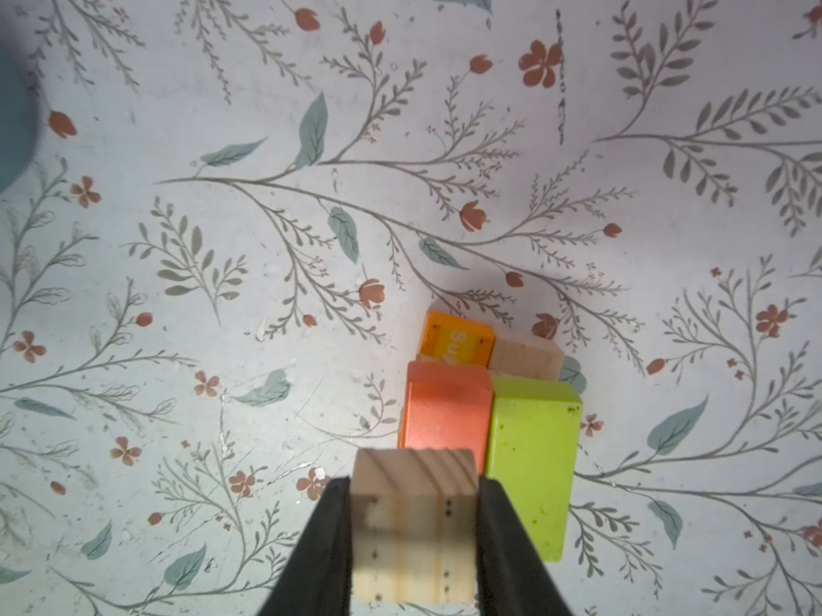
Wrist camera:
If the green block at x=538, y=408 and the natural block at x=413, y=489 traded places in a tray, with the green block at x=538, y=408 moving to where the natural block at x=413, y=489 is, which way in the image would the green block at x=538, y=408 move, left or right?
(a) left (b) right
a
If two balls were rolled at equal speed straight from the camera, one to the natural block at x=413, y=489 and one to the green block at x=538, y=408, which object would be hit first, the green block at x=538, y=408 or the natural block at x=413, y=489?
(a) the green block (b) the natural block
b
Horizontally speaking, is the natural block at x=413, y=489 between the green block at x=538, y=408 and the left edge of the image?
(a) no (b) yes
b
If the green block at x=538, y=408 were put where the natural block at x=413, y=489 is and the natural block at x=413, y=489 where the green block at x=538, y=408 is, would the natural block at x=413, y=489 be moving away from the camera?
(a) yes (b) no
a
